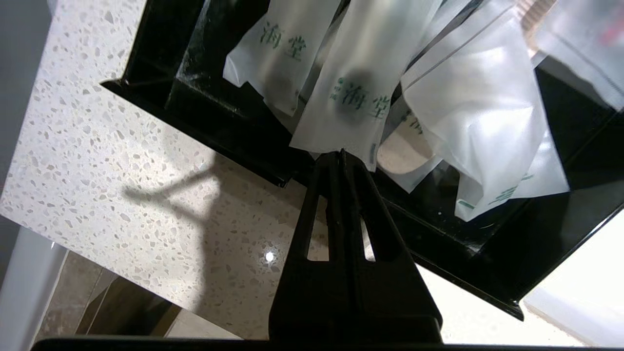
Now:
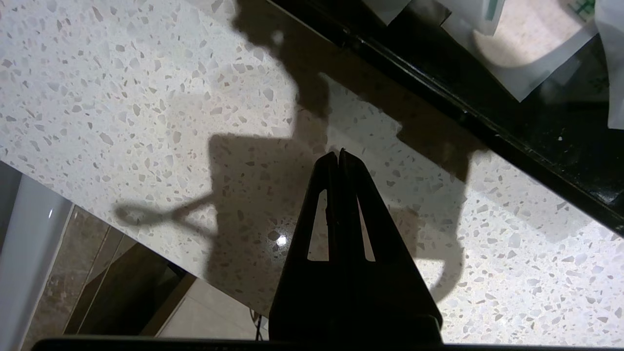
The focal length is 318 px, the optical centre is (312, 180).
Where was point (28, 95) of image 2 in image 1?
[66, 188]
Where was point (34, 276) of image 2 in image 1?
[32, 313]
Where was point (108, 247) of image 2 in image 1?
[104, 280]
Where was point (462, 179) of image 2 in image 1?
hidden
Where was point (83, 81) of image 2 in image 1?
[107, 178]
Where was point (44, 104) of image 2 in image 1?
[78, 194]
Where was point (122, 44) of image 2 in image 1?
[137, 153]
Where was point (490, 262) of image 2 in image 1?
hidden
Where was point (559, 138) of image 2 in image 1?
[439, 213]
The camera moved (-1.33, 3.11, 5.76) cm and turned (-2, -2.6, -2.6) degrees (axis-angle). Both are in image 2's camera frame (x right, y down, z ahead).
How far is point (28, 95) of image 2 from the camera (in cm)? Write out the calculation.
Match in image 1: (66, 188)
Lens distortion: small
Without the rotation = (66, 188) rotated by (2, 2.6, 2.6) degrees = (88, 166)
Shift in y = 166 − 95 = 71 px
Pixels from centre = 166 − 180 = -14 px
Depth = (focal length × move down − pixels from centre × move ahead) / shift = (318 × 3.11 − (-14) × 5.76) / 71 = (988.98 − (-80.64)) / 71 = 1069.62 / 71 = 15.1 cm
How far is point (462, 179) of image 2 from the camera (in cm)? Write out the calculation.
Match in image 1: hidden, so can't triangulate
Depth by eye ≈ 13.6 cm
